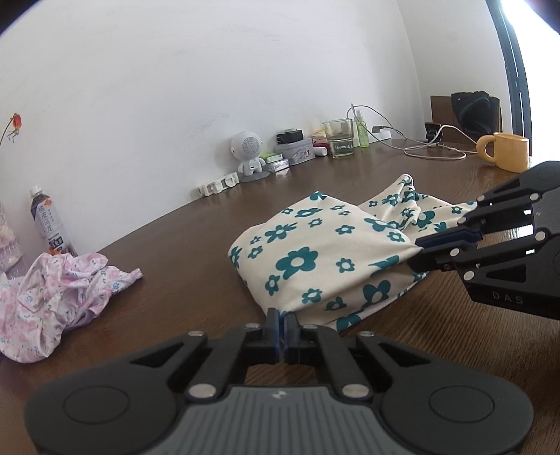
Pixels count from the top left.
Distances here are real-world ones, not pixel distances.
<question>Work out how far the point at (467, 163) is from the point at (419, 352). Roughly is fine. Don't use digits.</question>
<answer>Twenty-four inches.</answer>
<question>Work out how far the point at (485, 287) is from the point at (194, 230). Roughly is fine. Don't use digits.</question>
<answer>Seventeen inches.</answer>
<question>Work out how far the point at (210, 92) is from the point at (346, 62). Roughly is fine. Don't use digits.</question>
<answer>Twenty-four inches.</answer>
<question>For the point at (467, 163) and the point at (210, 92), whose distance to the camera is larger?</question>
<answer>The point at (210, 92).</answer>
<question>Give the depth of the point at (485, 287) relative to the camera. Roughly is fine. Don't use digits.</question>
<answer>Four inches.</answer>
